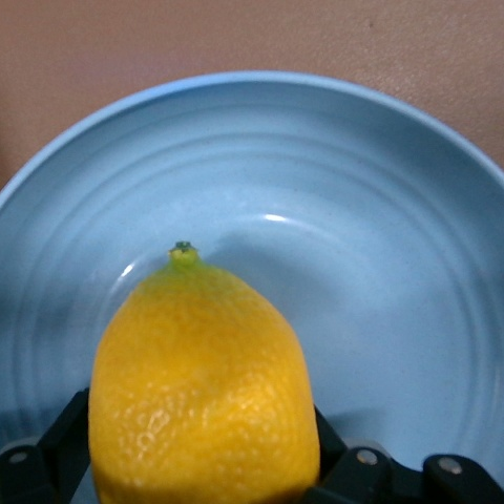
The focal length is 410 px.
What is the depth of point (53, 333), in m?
0.14
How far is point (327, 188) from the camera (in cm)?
12.6
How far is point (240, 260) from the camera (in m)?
0.13
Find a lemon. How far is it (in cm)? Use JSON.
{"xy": [201, 417], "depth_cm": 8.5}
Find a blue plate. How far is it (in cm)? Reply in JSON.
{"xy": [397, 247], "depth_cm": 12.7}
